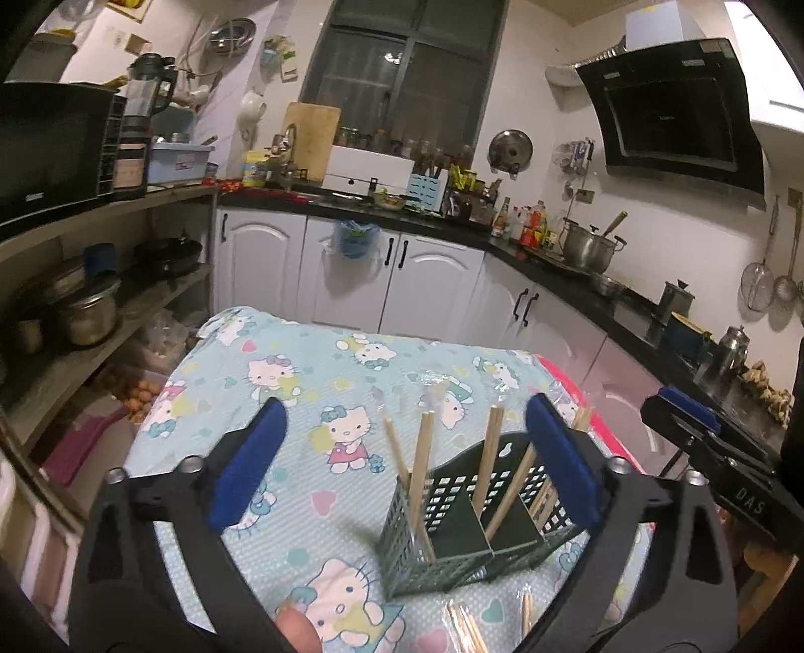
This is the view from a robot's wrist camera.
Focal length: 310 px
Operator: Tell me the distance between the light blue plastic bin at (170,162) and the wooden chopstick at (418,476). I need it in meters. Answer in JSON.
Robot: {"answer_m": 1.154}
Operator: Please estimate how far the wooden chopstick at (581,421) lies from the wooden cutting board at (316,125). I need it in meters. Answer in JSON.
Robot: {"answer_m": 1.835}
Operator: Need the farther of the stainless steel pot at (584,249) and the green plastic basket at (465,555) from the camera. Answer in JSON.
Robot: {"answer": "stainless steel pot"}
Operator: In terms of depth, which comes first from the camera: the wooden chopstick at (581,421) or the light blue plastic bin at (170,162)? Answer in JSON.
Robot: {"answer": "wooden chopstick"}
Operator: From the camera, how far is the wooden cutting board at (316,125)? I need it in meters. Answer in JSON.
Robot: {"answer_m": 1.468}
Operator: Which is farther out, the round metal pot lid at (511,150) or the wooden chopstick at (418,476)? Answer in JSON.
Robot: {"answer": "round metal pot lid"}
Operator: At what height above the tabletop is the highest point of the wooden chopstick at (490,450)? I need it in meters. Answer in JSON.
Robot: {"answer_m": 0.178}
